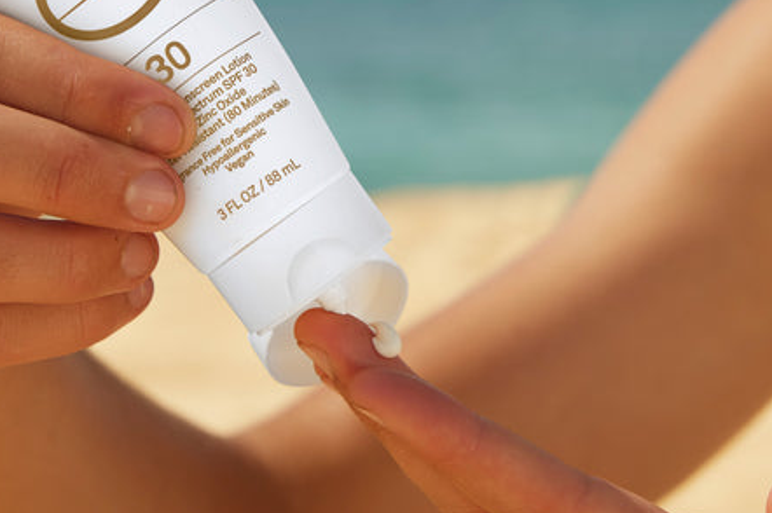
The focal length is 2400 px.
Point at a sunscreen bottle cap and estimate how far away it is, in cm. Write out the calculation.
Position in the image: (315, 276)
Endpoints: (248, 334), (383, 218)
Span in pixels = sqrt((383 - 248)^2 + (334 - 218)^2) = 178 px
Real span ≈ 3.7 cm
Distance = focal length * real span / span in pixels = 2400 * 3.7 / 178 = 49.9 cm
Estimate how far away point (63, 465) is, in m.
0.597
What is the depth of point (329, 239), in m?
0.502
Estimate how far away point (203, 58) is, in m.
0.498
